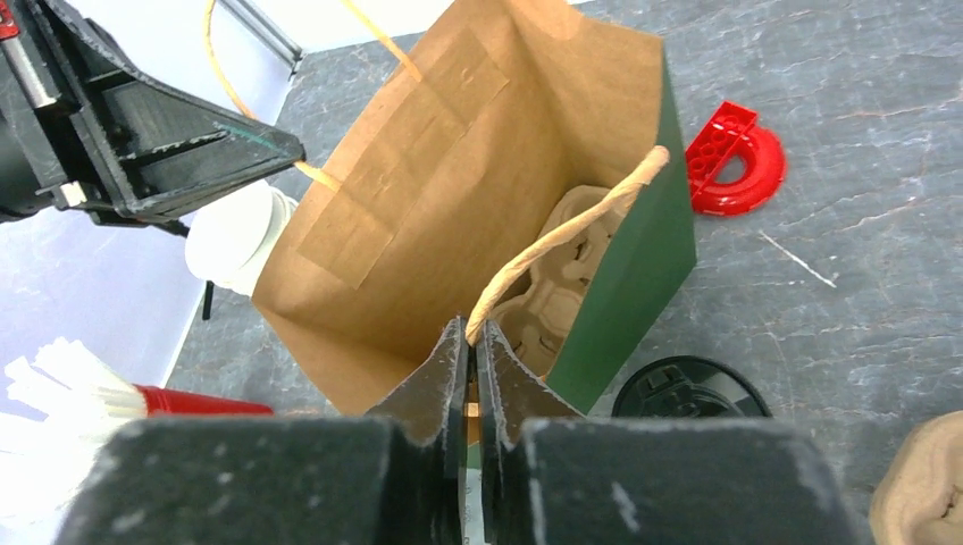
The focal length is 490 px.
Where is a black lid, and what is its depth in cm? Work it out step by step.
Location: (684, 386)
Endpoints: (624, 386), (752, 386)
Apparent size = 752 - 624 = 128 px
Physical size ~ 7.0 cm
Distance = focal length * physical size / apparent size = 490 * 7.0 / 128 = 26.8 cm
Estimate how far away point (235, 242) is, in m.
0.36
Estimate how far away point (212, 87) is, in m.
0.78
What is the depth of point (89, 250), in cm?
65.7
